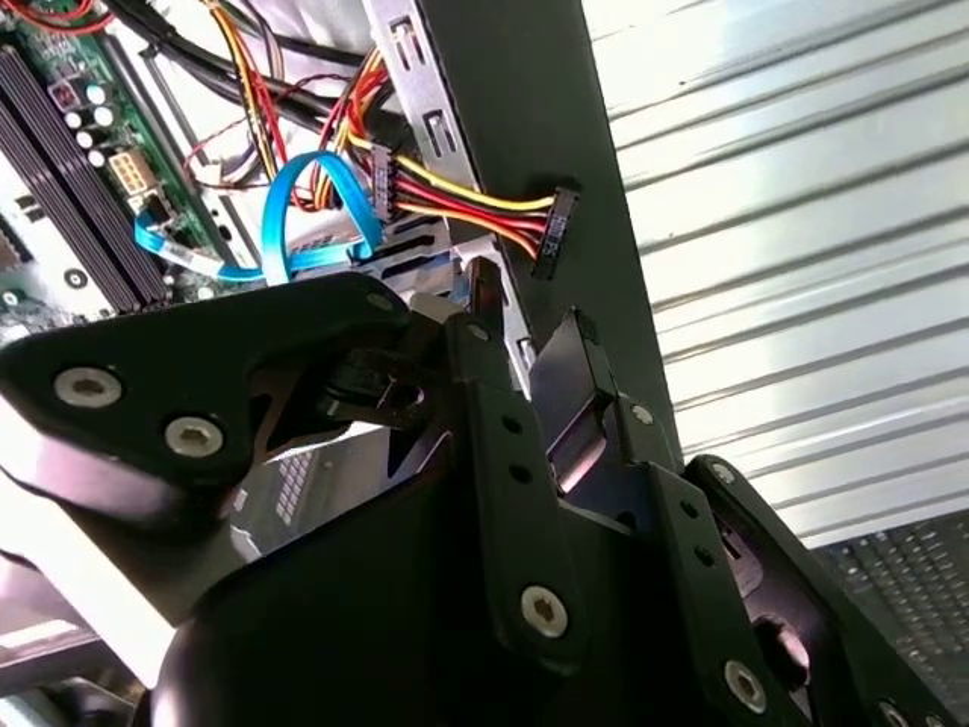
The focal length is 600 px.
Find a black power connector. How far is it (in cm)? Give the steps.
Location: (553, 234)
Edge pixels: (539, 278), (569, 189)
Size in pixels = √((569 − 539)² + (278 − 189)²) = 94 px
Real size ≈ 2.3 cm
Distance = focal length × real size ÷ size in pixels = 600 × 2.3 ÷ 94 = 14.7 cm
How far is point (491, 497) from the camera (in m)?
0.075
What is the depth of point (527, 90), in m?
0.145
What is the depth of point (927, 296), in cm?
37.3
